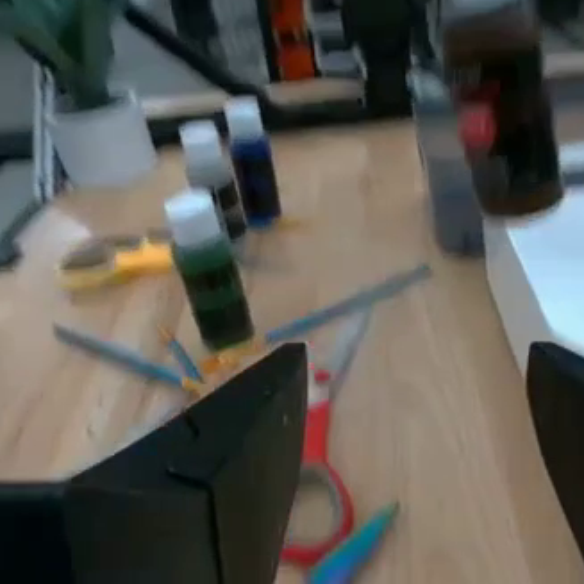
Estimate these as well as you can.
* **camera-to-white cap at [191, 215] distance:** 31 cm
* **the white cap at [191, 215] sideways distance from gripper:** 10 cm to the left
